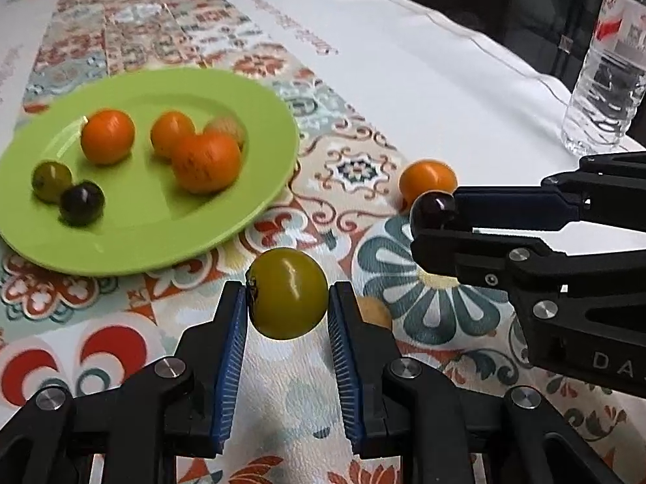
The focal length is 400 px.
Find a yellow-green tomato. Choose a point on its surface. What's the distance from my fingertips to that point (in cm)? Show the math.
Where the fingertips would meet: at (285, 295), depth ≈ 13.1 cm
Yellow-green tomato: at (285, 279), depth ≈ 11.6 cm
Forward = object depth − fingertip depth = 11.6 − 13.1 = -1.5 cm
Right of the fingertips ≈ 0.0 cm
Down from the fingertips ≈ -0.9 cm
Distance = √(forward² + right² + down²) = √((-1.5)² + 0.0² + (-0.9)²) = 1.7 cm
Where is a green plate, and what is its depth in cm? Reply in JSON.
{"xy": [152, 226], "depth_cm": 21.5}
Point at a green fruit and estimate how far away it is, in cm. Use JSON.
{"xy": [50, 179], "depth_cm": 21.7}
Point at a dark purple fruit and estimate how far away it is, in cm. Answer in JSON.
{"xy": [83, 202], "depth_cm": 20.7}
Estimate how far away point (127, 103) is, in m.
0.311
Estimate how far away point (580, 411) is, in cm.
13.6
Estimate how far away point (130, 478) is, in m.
0.049
